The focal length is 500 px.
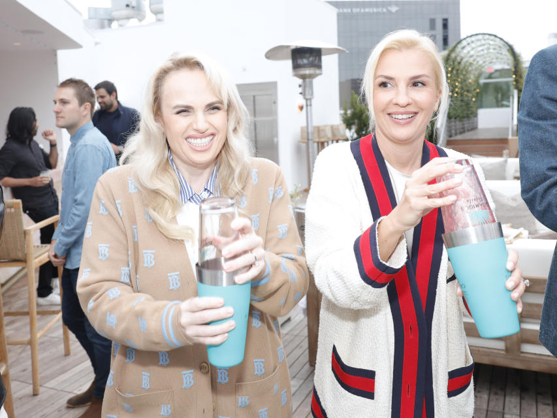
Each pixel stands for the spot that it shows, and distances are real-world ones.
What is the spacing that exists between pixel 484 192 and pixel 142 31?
1350 cm

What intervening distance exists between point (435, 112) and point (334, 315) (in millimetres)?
591

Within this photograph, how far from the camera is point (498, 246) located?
2.78 ft

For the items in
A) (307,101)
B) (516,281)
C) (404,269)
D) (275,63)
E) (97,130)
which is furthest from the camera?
(275,63)

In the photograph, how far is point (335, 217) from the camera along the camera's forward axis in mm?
1104

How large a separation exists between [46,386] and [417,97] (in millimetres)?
3116

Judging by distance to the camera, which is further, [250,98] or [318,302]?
[250,98]

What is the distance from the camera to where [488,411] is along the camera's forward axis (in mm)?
2639

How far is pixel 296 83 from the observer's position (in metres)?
12.6

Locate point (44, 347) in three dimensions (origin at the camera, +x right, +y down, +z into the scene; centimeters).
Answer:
(-180, 106, 390)

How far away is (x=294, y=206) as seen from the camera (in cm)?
450

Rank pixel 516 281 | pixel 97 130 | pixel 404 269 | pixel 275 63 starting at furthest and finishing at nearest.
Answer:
pixel 275 63 > pixel 97 130 > pixel 404 269 > pixel 516 281

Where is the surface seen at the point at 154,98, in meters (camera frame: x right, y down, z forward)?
(-0.30, -0.26, 1.20)

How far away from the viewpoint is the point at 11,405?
2.46 m

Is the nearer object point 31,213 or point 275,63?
point 31,213

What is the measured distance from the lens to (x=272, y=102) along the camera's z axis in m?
12.5

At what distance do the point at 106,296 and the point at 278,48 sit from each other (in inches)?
158

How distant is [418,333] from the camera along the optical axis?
1.11 metres

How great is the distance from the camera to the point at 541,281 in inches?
96.9

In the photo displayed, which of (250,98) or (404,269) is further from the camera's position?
(250,98)

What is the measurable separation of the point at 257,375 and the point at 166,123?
64 centimetres

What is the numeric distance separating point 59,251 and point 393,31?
2274 millimetres

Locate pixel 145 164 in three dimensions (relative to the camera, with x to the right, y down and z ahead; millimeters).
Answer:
(-310, -105, 1181)
